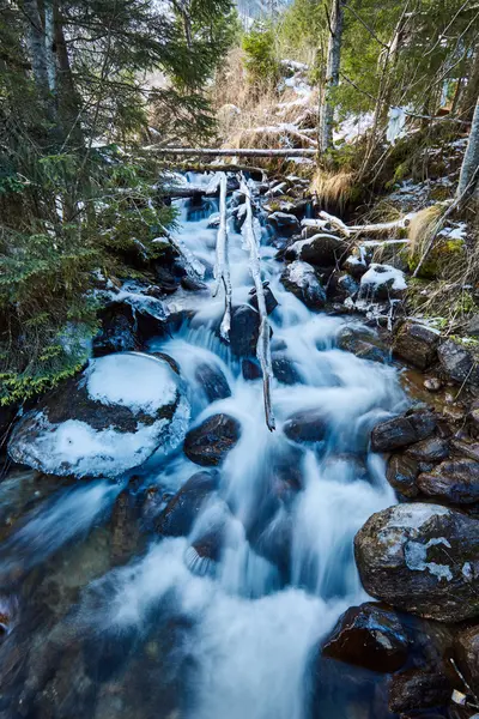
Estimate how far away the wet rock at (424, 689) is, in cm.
224.0
